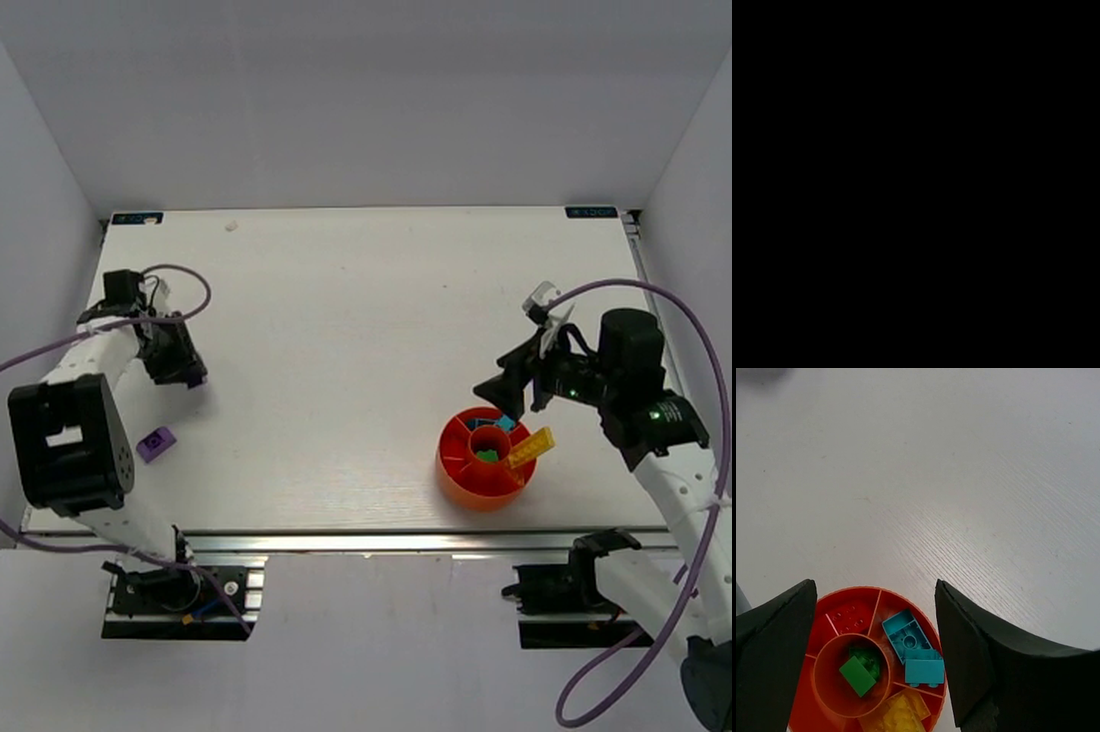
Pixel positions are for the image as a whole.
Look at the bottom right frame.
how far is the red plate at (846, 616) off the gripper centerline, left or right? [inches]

left 1.4

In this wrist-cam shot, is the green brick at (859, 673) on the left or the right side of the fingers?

left

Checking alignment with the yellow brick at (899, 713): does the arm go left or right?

right

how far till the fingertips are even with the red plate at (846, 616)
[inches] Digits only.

2.1

